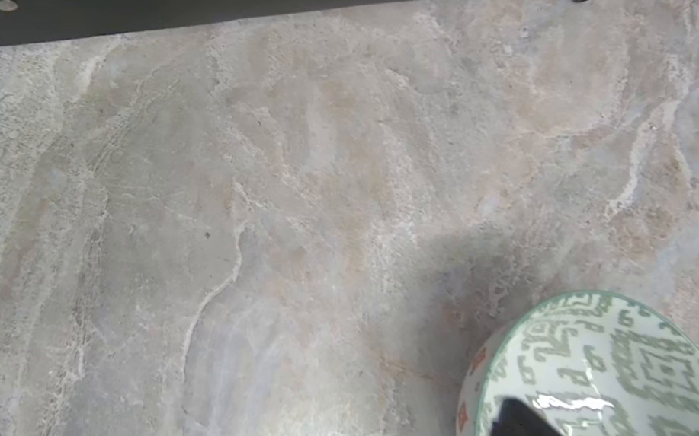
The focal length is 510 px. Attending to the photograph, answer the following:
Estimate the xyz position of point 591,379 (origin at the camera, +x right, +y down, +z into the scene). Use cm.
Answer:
(11.0, 6.8, 28.7)

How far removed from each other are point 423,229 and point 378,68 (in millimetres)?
87

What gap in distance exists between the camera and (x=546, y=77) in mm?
328

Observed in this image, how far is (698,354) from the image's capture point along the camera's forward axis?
0.256 metres

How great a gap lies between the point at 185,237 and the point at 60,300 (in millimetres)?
62

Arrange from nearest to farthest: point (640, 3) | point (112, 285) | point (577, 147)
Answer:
point (112, 285) < point (577, 147) < point (640, 3)

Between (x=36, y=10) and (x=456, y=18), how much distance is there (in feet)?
0.772

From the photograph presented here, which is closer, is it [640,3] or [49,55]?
[49,55]

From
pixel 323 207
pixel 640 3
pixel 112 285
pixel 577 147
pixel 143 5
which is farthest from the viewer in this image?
pixel 640 3

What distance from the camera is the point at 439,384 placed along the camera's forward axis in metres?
0.278

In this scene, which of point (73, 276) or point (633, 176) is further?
point (633, 176)

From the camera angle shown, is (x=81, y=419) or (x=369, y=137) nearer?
(x=81, y=419)

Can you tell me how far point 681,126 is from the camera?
35.4 centimetres

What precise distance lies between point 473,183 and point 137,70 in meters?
0.191

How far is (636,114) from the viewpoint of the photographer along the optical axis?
345 millimetres

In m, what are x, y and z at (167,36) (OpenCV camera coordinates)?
(-0.097, -0.090, 0.252)

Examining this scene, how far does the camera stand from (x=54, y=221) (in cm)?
22.3

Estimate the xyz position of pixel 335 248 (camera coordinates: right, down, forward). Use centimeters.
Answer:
(-0.9, 1.3, 26.9)

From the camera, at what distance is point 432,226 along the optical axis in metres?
0.288

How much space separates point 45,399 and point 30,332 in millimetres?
27

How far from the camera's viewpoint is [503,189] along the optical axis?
30.6 centimetres

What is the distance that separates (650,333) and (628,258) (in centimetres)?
7.5

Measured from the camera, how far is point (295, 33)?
0.277m
